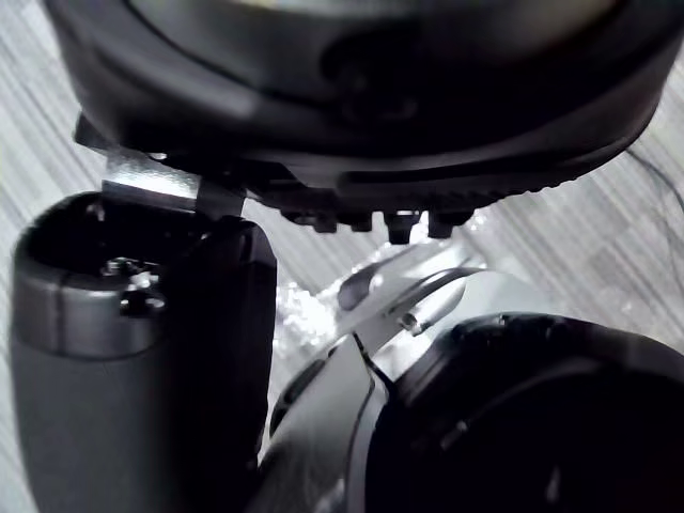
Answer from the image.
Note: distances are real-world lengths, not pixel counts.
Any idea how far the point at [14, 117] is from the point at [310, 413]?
87.9 centimeters
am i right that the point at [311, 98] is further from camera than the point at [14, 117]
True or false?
false
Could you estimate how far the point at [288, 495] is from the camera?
7.4 centimeters
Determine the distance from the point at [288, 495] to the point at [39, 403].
5.5 centimeters
